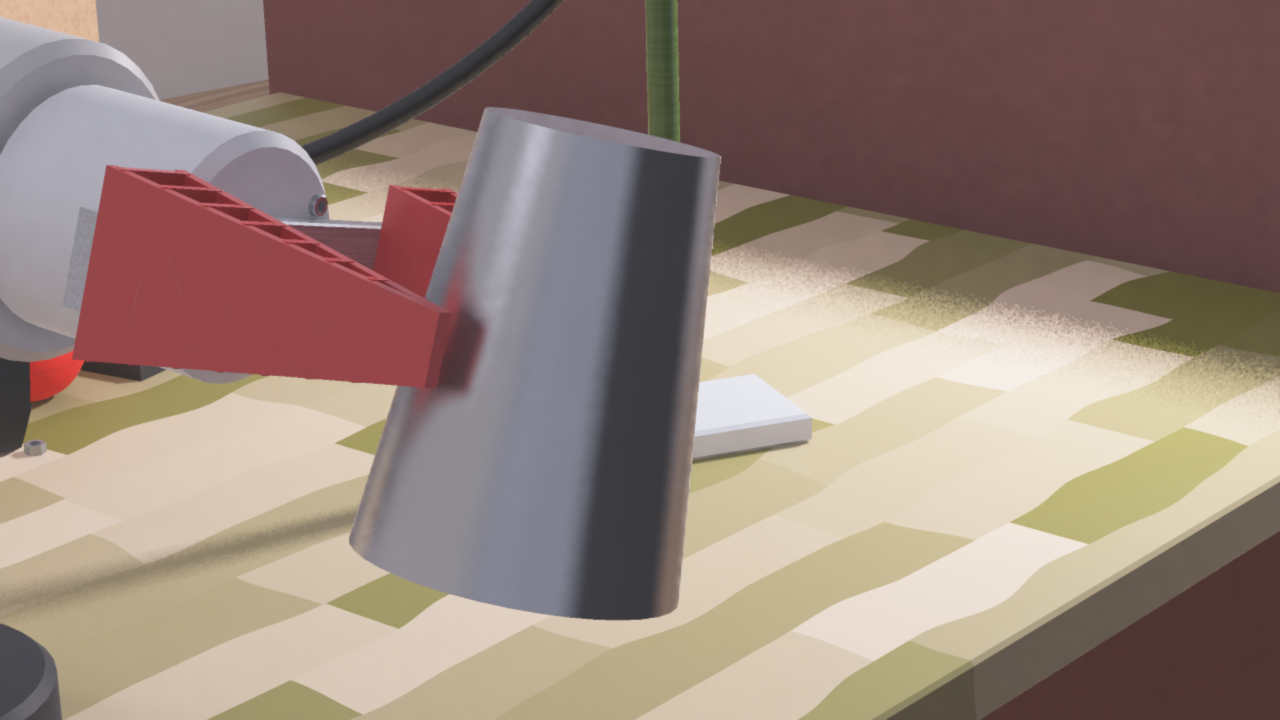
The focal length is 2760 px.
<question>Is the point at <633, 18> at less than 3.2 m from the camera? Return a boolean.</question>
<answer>True</answer>
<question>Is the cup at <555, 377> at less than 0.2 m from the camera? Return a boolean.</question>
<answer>False</answer>
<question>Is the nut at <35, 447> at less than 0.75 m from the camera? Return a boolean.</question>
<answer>False</answer>
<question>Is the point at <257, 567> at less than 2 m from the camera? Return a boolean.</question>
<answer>True</answer>
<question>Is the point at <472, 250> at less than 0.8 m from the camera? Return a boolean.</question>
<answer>True</answer>
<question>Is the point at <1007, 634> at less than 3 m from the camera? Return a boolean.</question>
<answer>True</answer>
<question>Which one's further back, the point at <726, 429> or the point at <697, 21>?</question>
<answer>The point at <697, 21>.</answer>
